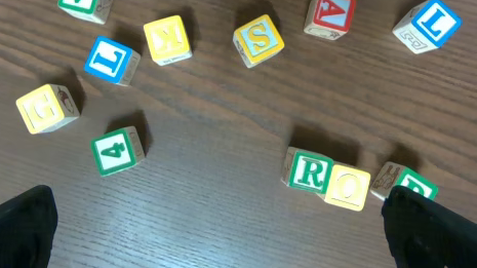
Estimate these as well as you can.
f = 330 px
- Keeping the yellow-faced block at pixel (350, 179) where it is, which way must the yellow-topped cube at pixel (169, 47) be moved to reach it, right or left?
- Right.
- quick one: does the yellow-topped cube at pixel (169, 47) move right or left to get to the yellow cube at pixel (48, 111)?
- Left.
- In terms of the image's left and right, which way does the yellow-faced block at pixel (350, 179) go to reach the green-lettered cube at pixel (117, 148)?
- Left.
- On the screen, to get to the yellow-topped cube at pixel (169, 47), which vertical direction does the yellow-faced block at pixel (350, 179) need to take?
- Up.
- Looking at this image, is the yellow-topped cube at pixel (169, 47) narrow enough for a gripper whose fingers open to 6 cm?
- Yes.
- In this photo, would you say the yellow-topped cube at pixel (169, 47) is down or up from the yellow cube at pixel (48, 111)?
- Up.
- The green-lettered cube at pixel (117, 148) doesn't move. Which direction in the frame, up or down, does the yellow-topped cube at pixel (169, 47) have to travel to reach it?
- Down.
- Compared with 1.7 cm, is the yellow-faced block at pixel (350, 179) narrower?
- No.
